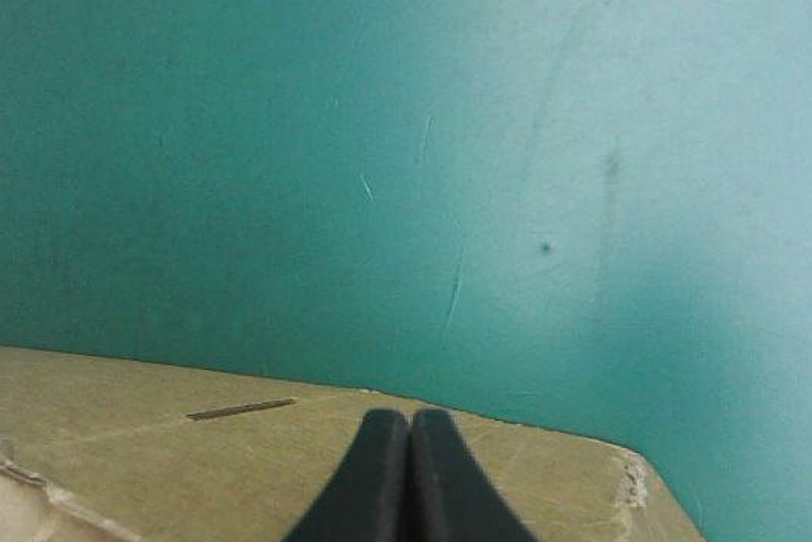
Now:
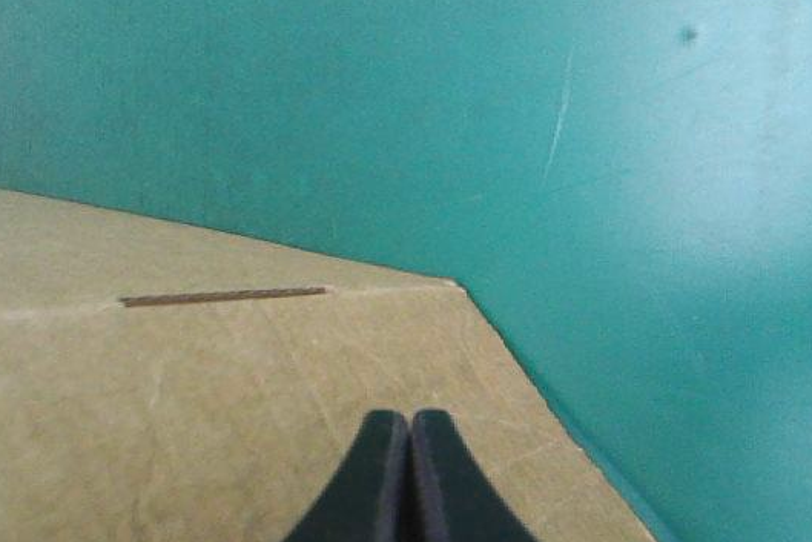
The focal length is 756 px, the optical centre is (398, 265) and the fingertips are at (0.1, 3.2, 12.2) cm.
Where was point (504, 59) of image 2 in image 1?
[414, 246]
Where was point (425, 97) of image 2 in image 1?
[349, 267]
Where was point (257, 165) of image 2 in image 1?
[195, 311]
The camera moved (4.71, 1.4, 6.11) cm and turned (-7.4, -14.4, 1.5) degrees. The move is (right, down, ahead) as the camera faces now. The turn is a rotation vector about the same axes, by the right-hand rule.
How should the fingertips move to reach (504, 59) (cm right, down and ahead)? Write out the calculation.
Match in image 1: (414, 246)
Lens distortion: small
Without the rotation = (414, 246) rotated by (7.4, 14.4, -1.5) degrees = (609, 141)
Parallax in x = 609 - 504 = 105 px
Pixels from centre = 609 - 398 = 211 px
Depth = (focal length · move right - pixels from centre · move ahead) / parallax = (756 · 4.71 - 211 · 6.11) / 105 = (3560.76 - 1289.21) / 105 = 2271.55 / 105 = 21.6 cm
Right of the camera = (x - centre x) · depth / focal length = (504 - 398) · 21.6 / 756 = 3.0 cm
Down from the camera = (y - centre y) · depth / focal length = (59 - 265) · 21.6 / 756 = -5.9 cm
Offset = (right, down, depth) - fingertips = (3.0, -5.9, 21.6) - (0.1, 3.2, 12.2) = (2.9, -9.1, 9.4) cm
Would the fingertips close on that exact spot? no
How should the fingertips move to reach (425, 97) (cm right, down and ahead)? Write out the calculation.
Match in image 1: (349, 267)
Lens distortion: small
Without the rotation = (349, 267) rotated by (7.4, 14.4, -1.5) degrees = (540, 166)
Parallax in x = 540 - 425 = 115 px
Pixels from centre = 540 - 398 = 142 px
Depth = (focal length · move right - pixels from centre · move ahead) / parallax = (756 · 4.71 - 142 · 6.11) / 115 = (3560.76 - 867.62) / 115 = 2693.14 / 115 = 23.4 cm
Right of the camera = (x - centre x) · depth / focal length = (425 - 398) · 23.4 / 756 = 0.8 cm
Down from the camera = (y - centre y) · depth / focal length = (97 - 265) · 23.4 / 756 = -5.2 cm
Offset = (right, down, depth) - fingertips = (0.8, -5.2, 23.4) - (0.1, 3.2, 12.2) = (0.7, -8.4, 11.2) cm
Would the fingertips close on that exact spot? no
